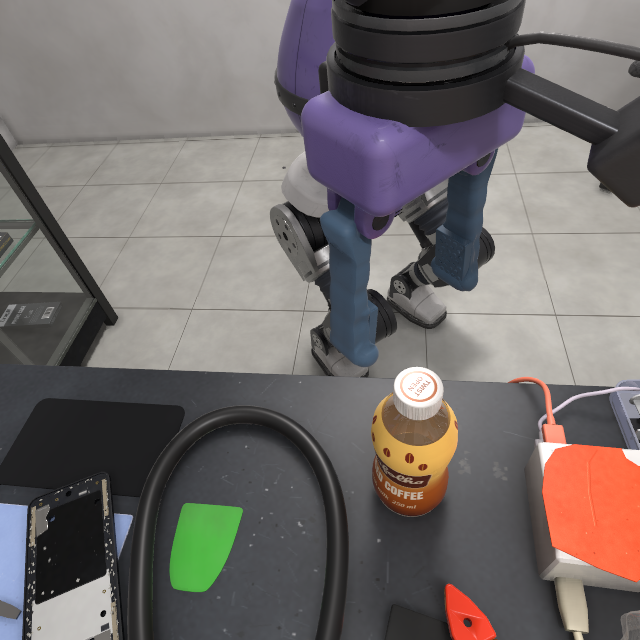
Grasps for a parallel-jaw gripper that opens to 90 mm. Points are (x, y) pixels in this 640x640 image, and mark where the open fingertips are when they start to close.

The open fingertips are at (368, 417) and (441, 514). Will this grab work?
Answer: No

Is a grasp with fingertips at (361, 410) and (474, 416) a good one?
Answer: Yes

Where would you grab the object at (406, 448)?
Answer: [[365, 435], [473, 400]]

